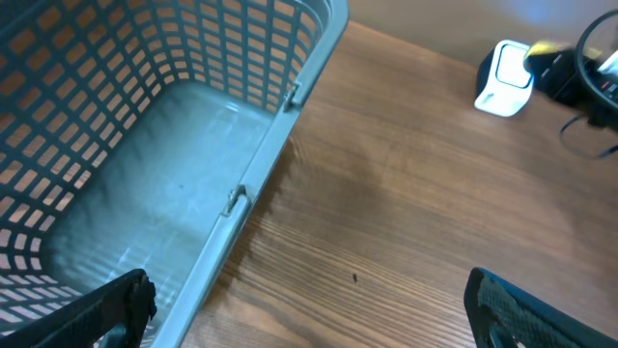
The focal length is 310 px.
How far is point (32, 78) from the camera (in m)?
0.324
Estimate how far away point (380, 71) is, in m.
0.666
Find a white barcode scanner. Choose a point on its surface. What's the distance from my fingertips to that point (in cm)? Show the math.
Where the fingertips would meet: at (306, 285), depth ≈ 9.5 cm
White barcode scanner: at (505, 80), depth ≈ 61.0 cm
Forward = object depth − fingertip depth = 61.0 − 9.5 = 51.5 cm
Right of the fingertips ≈ 38.6 cm
Down from the fingertips ≈ -21.8 cm
Distance = √(forward² + right² + down²) = √(51.5² + 38.6² + (-21.8)²) = 68.0 cm
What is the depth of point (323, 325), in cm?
45.1
